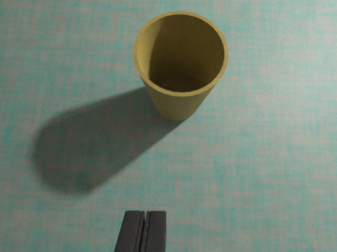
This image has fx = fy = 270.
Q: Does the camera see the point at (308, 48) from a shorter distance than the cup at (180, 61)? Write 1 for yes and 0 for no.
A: 0
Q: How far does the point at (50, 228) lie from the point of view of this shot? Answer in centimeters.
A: About 25.8 cm.
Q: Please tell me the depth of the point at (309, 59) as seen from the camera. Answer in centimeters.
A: About 30.6 cm.
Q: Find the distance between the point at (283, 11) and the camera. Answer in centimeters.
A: About 32.3 cm.
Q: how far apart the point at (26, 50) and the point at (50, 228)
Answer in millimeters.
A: About 191 mm.
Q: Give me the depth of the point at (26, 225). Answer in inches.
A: About 10.2 in.
